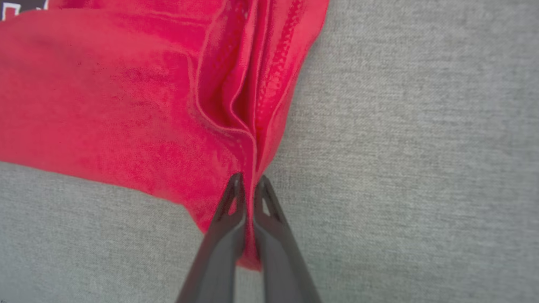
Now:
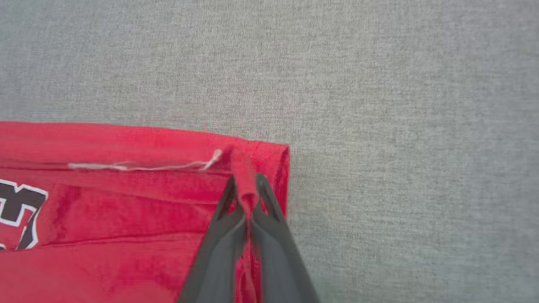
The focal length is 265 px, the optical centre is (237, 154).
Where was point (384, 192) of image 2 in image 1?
[449, 86]
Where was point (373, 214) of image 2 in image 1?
[433, 113]
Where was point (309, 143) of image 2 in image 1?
[356, 29]
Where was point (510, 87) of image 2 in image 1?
out of view
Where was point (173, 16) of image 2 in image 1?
out of view
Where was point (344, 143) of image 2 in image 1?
[400, 28]
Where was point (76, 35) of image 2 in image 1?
out of view
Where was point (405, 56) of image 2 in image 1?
out of view
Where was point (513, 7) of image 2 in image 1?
out of view
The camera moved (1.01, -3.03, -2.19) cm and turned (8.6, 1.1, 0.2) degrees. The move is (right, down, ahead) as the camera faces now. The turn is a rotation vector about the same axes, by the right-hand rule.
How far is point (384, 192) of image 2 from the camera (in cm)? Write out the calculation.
Same point in image 1: (449, 86)
Lens distortion: small
Without the rotation = (449, 86) rotated by (-8.6, -1.1, -0.2) degrees = (435, 127)
Disparity in y = 127 - 192 = -65 px
Pixels from centre = 127 - 154 = -27 px
Depth = (focal length × move down - pixels from centre × move ahead) / disparity = (265 × (-3.03) - (-27) × (-2.19)) / (-65) = (-802.95 - 59.13) / (-65) = -862.08 / (-65) = 13.3 cm
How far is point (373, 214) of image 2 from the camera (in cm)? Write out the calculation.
Same point in image 1: (433, 113)
Lens distortion: small
Without the rotation = (433, 113) rotated by (-8.6, -1.1, -0.2) degrees = (423, 153)
Disparity in y = 153 - 214 = -61 px
Pixels from centre = 153 - 154 = -1 px
Depth = (focal length × move down - pixels from centre × move ahead) / disparity = (265 × (-3.03) - (-1) × (-2.19)) / (-61) = (-802.95 - 2.19) / (-61) = -805.14 / (-61) = 13.2 cm
